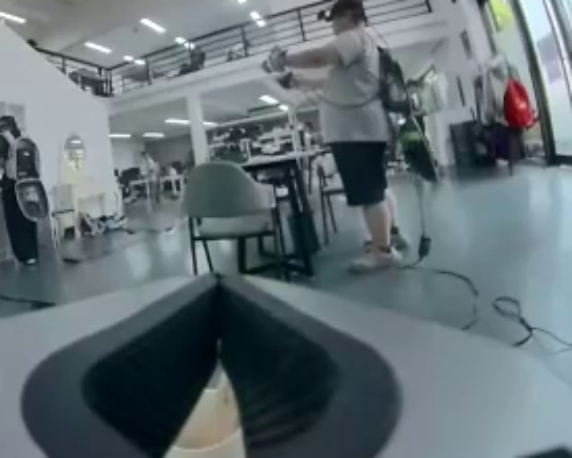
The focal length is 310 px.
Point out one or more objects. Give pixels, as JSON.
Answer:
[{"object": "floor cable", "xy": [517, 316]}]

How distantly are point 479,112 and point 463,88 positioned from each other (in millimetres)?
1328

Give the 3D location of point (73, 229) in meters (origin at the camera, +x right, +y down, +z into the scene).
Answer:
(-3.000, 0.171, 3.957)

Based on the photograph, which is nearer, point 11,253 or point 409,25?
point 11,253

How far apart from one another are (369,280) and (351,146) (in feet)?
2.610

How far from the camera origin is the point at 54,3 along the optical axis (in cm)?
571.9

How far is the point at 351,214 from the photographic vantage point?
3516 mm

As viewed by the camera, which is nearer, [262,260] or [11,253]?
[262,260]

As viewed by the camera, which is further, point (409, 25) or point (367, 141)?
point (409, 25)

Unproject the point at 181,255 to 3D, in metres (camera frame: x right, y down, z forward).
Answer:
(-0.971, 0.285, 2.929)

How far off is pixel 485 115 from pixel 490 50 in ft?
4.080

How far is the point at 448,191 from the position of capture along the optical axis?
3729 millimetres

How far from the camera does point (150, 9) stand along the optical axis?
20.149 ft

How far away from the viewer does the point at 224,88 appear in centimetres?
633.3

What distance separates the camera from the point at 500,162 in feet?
15.120

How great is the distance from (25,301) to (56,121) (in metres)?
3.219

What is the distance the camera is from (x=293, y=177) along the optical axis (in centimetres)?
205.0

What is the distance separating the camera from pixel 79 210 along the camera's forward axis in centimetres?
400.2
